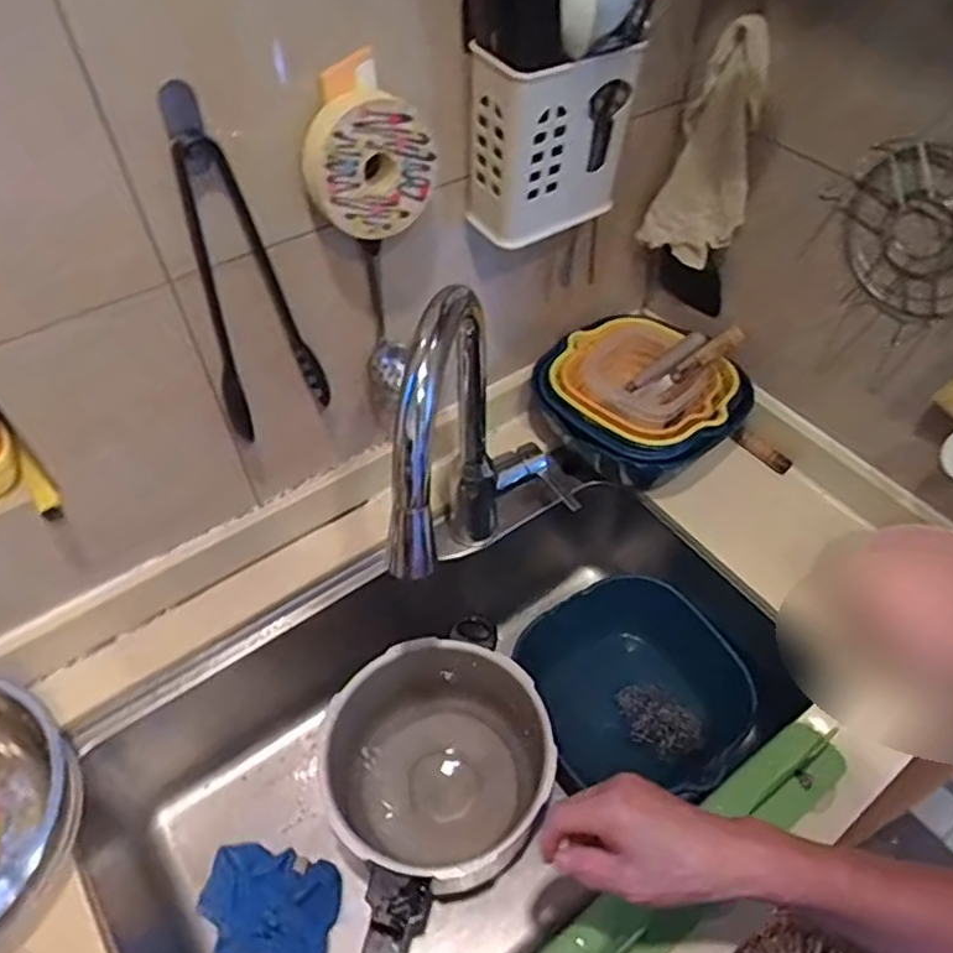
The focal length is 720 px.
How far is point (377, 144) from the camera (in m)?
0.548
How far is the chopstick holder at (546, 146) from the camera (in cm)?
64.5
